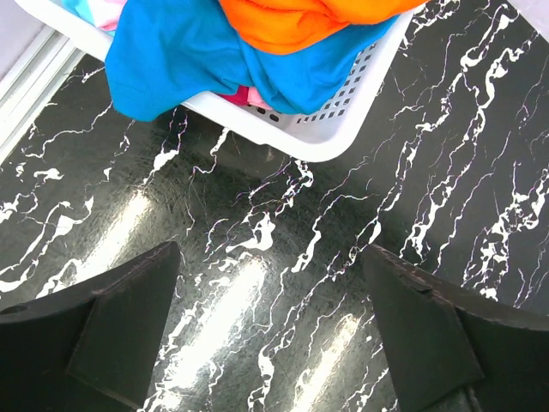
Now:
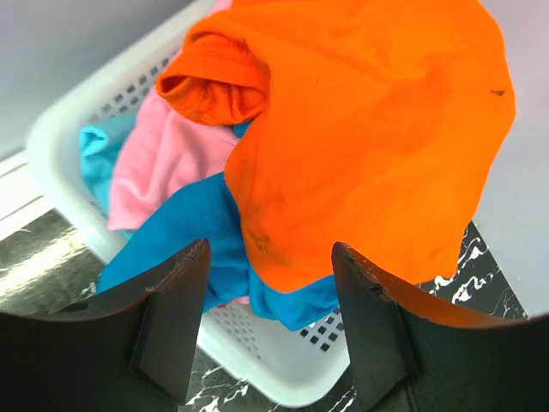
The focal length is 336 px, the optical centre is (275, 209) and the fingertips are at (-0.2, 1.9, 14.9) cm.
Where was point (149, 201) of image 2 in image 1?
out of view
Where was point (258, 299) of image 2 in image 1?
[262, 81]
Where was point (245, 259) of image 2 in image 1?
[233, 36]
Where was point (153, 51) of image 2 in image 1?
out of view
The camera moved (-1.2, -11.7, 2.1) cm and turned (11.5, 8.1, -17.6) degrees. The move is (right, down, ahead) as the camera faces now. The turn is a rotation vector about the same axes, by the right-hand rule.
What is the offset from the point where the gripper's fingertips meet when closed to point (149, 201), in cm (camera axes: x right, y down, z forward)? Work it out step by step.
In image 1: out of view, so can't triangulate
Depth ≈ 20.1 cm
Right of the camera = (x - centre x) × depth / focal length = (149 - 275) × 20.1 / 336 = -7.5 cm
Down from the camera = (y - centre y) × depth / focal length = (201 - 209) × 20.1 / 336 = -0.5 cm
Offset = (right, down, depth) - fingertips = (-7.5, -0.5, 20.1) - (-0.2, 1.9, 14.9) = (-7.3, -2.4, 5.2) cm
Between the fingers? no
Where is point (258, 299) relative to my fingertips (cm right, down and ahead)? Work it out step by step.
In image 1: (262, 81)
Lens distortion: small
With the camera's turn undone = (262, 81) rotated by (-11.5, -8.1, 17.6) degrees = (244, 147)
Parallax in y = 147 - 299 = -152 px
Pixels from centre = 147 - 209 = -62 px
Depth = (focal length × move down - pixels from centre × move ahead) / parallax = (336 × (-11.7) - (-62) × 2.1) / (-152) = (-3931.2 - (-130.2)) / (-152) = -3801 / (-152) = 25.0 cm
Right of the camera = (x - centre x) × depth / focal length = (258 - 275) × 25.0 / 336 = -1.3 cm
Down from the camera = (y - centre y) × depth / focal length = (299 - 209) × 25.0 / 336 = 6.7 cm
Offset = (right, down, depth) - fingertips = (-1.3, 6.7, 25.0) - (-0.2, 1.9, 14.9) = (-1.1, 4.8, 10.1) cm
Between the fingers? no
